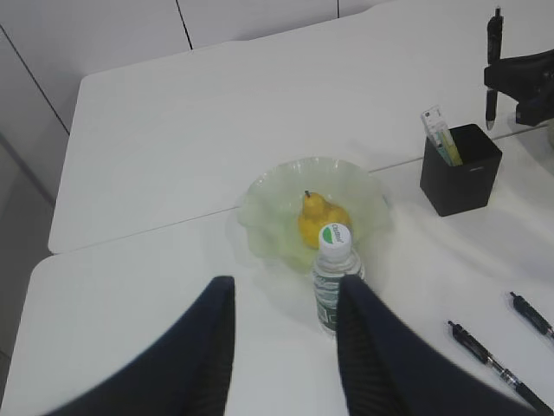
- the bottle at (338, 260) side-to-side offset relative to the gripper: right: 5.5 centimeters
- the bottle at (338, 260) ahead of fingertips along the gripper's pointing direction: 26.7 centimeters
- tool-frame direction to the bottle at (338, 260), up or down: down
